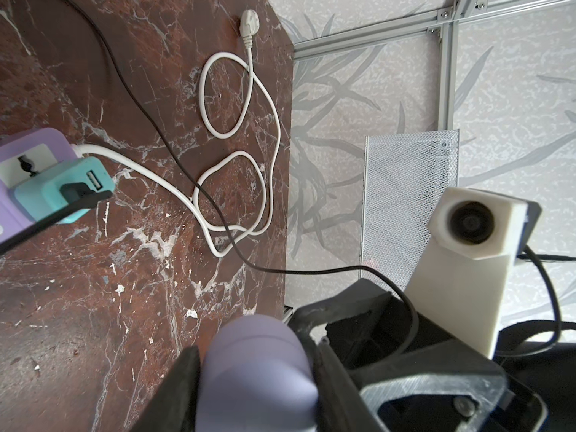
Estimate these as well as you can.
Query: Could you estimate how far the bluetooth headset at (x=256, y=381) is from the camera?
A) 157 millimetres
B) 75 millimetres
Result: B)
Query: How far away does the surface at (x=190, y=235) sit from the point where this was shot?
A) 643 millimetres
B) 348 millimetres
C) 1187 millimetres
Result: B)
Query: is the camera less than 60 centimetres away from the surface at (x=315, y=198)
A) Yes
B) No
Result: B)
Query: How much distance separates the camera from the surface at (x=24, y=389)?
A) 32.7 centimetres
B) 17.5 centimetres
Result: B)
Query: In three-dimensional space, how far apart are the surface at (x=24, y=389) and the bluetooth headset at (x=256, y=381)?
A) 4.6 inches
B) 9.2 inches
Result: B)
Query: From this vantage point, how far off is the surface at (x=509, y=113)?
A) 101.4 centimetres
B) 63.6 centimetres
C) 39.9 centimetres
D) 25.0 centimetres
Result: B)
